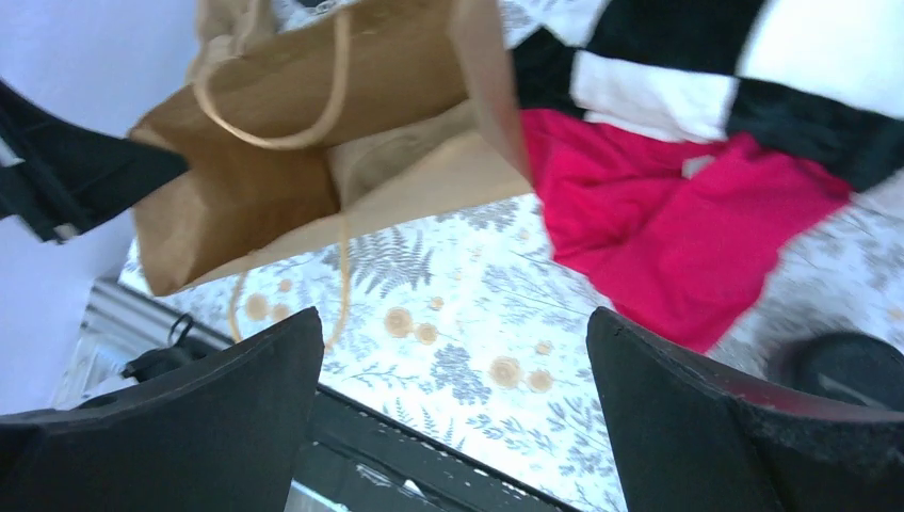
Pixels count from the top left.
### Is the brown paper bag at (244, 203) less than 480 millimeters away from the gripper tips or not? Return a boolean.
true

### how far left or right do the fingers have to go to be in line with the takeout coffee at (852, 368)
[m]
It's 0.308 meters to the right.

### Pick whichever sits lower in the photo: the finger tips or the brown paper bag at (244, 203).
In the photo, the finger tips appear lower than the brown paper bag at (244, 203).

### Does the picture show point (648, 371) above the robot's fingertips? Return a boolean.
False.

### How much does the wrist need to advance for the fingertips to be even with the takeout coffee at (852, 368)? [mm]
Still 82 millimeters.

